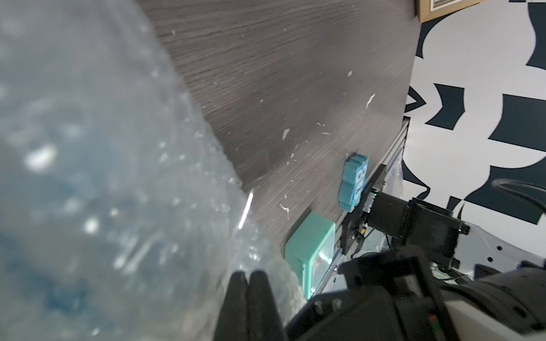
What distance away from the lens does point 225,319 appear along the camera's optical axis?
0.08m

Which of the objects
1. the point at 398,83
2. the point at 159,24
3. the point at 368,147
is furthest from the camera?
the point at 398,83

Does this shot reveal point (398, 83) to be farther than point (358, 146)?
Yes

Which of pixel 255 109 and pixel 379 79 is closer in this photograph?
pixel 255 109

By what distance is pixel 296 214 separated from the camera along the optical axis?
0.31m

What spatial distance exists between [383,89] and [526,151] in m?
0.41

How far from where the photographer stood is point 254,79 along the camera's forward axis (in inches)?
7.12

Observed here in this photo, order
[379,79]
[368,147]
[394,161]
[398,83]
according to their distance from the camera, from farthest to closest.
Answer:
[394,161]
[398,83]
[368,147]
[379,79]

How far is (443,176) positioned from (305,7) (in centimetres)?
70.4

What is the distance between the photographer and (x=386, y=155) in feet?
2.07

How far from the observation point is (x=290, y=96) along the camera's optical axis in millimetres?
227

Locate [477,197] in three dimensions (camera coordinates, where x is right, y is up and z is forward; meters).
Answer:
(0.483, -0.054, 0.756)

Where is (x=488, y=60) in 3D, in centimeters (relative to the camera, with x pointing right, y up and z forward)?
(44.5, 21.8, 62.1)

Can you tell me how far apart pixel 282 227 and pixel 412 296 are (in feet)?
0.52

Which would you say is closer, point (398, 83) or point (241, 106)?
point (241, 106)

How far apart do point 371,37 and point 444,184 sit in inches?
21.88

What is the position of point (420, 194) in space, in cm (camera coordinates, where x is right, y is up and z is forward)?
(38.8, -5.3, 82.7)

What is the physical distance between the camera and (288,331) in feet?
0.53

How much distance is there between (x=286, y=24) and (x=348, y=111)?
0.18 metres

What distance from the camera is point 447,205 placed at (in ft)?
2.62

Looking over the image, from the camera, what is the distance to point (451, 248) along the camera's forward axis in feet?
1.47

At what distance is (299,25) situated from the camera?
0.21m

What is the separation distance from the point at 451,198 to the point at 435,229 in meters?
0.39
